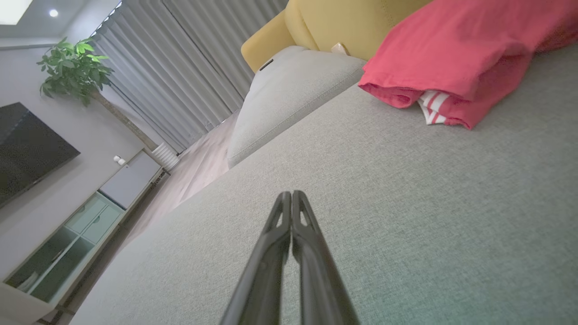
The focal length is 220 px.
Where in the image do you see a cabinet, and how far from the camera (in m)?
(81, 225), 1.827 m

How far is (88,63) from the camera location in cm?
262.5

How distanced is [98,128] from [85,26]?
5.095 ft

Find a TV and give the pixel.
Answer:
(26, 154)

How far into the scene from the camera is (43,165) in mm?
1996

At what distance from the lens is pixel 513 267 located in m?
0.117

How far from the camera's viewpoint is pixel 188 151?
3702mm

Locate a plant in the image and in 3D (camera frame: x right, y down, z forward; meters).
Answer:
[74,70], at (-2.571, -1.324, 2.532)

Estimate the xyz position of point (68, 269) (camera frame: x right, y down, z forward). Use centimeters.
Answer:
(-171.8, 69.7, 165.0)

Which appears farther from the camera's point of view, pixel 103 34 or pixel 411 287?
pixel 103 34

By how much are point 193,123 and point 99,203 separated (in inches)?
87.33

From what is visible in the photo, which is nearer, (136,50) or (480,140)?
(480,140)

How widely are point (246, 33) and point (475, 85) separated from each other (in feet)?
12.555

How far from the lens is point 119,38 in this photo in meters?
3.136

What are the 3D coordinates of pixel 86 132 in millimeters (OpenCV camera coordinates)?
(-2521, -602, 2670)

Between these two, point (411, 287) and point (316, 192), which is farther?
point (316, 192)

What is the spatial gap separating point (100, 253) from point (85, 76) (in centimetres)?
220.5

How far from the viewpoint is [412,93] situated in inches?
8.67

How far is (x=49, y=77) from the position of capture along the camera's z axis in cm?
241.5

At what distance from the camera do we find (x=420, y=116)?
0.751ft
